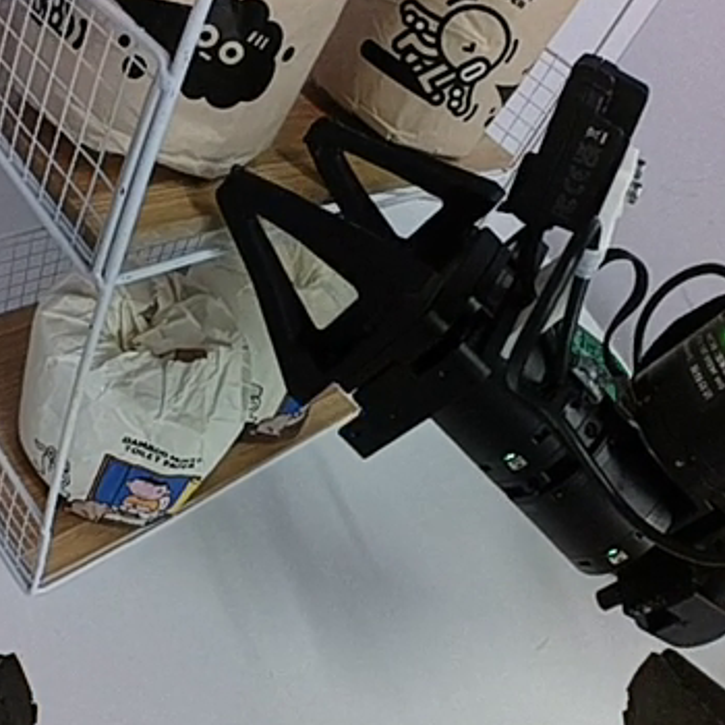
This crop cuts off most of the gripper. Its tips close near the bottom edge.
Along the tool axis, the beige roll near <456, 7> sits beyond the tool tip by 26.6 centimeters.
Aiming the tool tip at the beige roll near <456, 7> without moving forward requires 5.5 centimeters right and 10.0 centimeters up.
